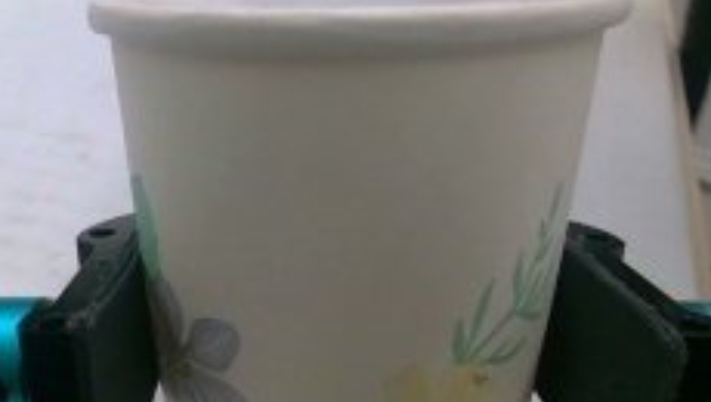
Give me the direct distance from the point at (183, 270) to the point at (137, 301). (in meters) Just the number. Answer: 0.013
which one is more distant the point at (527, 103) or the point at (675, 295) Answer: point at (675, 295)
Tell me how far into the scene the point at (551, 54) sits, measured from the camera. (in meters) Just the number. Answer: 0.064
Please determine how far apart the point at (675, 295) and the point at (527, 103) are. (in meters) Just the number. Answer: 0.214
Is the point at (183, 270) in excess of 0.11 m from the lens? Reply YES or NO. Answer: NO
